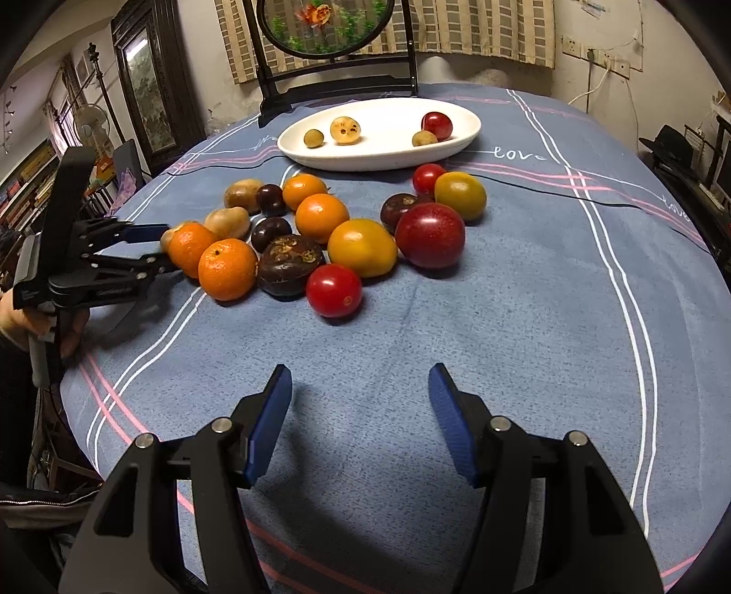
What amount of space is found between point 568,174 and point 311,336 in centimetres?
29.7

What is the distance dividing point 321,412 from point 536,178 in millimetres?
282

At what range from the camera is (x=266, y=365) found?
14.3 cm

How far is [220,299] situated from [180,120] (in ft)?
5.45

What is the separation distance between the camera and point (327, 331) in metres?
0.15

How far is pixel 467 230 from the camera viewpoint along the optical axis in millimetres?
190

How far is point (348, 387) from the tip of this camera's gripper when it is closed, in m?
0.01

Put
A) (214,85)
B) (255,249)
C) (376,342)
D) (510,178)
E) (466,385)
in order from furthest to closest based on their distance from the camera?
(214,85)
(510,178)
(255,249)
(376,342)
(466,385)

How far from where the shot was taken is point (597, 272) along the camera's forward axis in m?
0.15

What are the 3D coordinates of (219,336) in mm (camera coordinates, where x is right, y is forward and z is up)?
(-90, 162, -24)

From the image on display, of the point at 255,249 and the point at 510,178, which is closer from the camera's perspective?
the point at 255,249

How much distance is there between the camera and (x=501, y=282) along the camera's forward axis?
15.7 centimetres

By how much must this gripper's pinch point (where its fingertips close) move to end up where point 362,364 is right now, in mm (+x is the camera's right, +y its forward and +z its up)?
(-1, 7, 4)

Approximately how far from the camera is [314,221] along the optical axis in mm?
187

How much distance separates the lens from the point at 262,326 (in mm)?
162

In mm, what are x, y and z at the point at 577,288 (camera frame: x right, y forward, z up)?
(141, 144, 7)

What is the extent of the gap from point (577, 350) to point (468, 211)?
4.74 inches

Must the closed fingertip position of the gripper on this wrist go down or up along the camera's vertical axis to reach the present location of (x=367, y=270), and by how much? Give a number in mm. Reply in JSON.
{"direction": "up", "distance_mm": 53}

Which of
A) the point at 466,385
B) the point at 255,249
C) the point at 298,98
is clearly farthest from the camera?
the point at 298,98

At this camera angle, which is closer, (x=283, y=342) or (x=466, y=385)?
(x=466, y=385)

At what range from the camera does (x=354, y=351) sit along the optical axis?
14.2 cm

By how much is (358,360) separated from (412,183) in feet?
0.59

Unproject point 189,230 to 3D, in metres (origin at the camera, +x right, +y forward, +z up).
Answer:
(-0.132, 0.182, 0.052)

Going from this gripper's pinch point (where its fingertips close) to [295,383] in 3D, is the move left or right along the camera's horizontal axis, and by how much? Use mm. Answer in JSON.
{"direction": "left", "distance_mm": 35}

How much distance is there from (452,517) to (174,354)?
0.18 m

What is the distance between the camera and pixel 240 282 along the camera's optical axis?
0.559ft

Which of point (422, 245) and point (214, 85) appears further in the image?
point (214, 85)
